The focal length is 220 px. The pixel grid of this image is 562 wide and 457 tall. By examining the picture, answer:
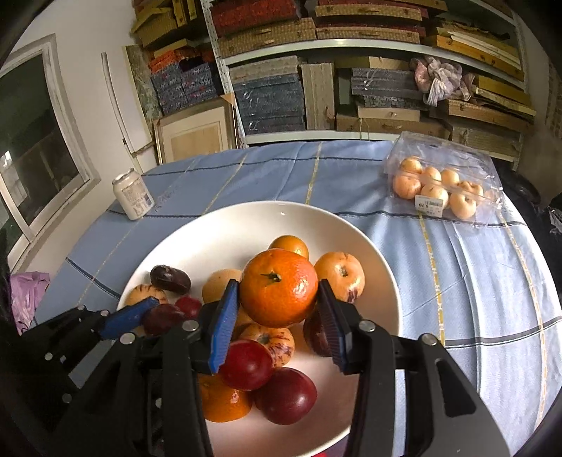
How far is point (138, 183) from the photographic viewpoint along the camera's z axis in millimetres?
339

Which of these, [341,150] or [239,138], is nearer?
[341,150]

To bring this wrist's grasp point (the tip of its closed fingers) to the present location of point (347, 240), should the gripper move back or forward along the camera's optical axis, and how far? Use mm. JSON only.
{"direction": "forward", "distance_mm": 66}

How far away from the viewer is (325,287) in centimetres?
11.2

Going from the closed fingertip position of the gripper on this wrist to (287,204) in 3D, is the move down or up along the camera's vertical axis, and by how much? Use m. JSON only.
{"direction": "up", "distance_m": 0.067}

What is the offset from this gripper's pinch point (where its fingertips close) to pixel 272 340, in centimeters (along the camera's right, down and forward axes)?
(-0.5, 3.5, 0.1)

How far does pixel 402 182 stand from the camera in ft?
0.836

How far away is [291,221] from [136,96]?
158.2 cm

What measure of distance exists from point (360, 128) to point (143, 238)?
110.8 cm

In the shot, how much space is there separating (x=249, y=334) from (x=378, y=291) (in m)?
0.102

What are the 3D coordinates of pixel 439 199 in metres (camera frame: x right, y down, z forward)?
(0.201, -0.039, 0.210)

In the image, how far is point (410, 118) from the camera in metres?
0.867

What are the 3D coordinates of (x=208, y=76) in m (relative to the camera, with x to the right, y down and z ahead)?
(-0.435, -0.973, 1.048)

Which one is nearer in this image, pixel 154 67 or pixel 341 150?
pixel 341 150

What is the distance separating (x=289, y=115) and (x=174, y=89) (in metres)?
0.861

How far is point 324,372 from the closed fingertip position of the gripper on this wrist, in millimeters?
75

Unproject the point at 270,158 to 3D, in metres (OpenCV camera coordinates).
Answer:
(-0.016, -0.150, 0.424)

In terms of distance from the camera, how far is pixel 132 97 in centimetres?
101.6

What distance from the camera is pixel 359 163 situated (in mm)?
351

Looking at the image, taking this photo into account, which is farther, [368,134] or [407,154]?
[368,134]

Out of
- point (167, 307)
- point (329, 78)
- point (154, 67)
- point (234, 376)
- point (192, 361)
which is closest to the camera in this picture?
point (192, 361)

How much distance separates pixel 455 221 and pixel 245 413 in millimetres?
308

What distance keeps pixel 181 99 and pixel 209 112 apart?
1.215ft

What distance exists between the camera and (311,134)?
44.48 inches

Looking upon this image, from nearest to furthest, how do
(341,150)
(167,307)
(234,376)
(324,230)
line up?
(234,376)
(167,307)
(324,230)
(341,150)

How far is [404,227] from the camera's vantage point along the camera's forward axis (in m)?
0.228

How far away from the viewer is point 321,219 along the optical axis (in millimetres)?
219
